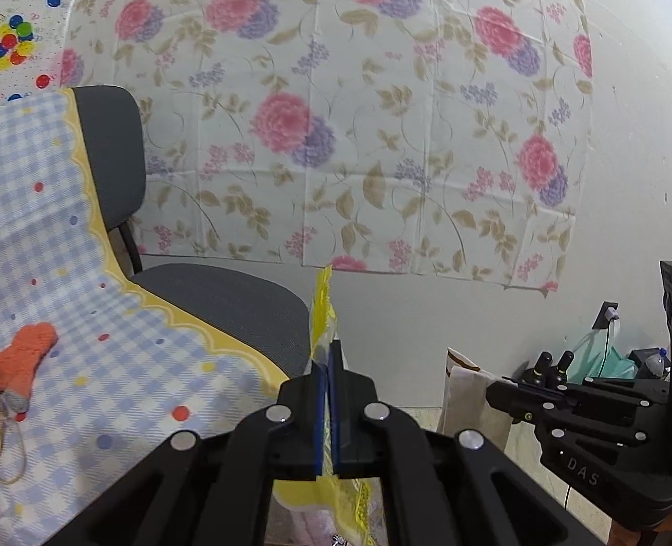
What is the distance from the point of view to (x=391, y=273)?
1.957 feet

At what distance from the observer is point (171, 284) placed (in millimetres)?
381

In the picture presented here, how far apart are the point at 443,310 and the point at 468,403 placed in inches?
18.20

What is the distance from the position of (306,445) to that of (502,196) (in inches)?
23.26

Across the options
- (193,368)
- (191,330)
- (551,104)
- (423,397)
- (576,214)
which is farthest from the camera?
(423,397)

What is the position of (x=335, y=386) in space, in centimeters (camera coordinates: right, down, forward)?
(0.0, 3.6, 9.2)

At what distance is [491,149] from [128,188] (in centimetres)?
65.3

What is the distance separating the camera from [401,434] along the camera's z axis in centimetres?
6.7

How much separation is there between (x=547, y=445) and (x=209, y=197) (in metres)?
0.61

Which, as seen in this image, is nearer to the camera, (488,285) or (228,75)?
(228,75)

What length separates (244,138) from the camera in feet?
1.62

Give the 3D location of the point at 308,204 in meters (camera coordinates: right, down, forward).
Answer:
(-0.051, -0.126, 0.545)

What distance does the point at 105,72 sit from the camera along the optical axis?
1.351ft

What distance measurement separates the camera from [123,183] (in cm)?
39.7

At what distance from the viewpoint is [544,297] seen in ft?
1.97

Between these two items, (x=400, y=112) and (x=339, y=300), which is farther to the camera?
(x=339, y=300)

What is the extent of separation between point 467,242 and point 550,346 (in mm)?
438

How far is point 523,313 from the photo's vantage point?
0.62 metres

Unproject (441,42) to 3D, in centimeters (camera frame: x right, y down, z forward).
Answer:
(19.3, -41.3, 39.5)

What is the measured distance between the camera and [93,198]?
35.1 cm

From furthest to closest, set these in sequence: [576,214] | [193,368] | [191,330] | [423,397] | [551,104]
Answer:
[423,397], [576,214], [551,104], [191,330], [193,368]

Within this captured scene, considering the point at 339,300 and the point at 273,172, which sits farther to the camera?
the point at 339,300

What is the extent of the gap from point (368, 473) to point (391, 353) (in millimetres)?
645
